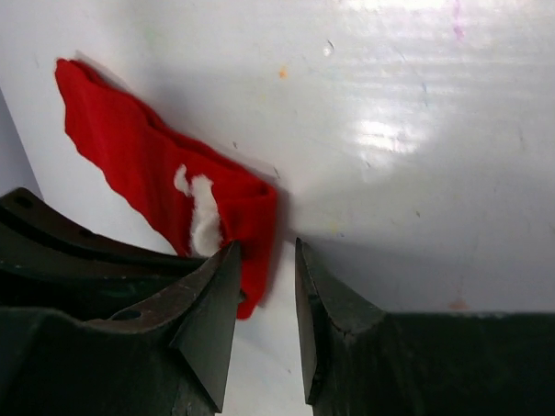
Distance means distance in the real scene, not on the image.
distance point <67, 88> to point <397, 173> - 251 mm
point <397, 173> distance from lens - 105 mm
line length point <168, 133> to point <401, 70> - 130 mm
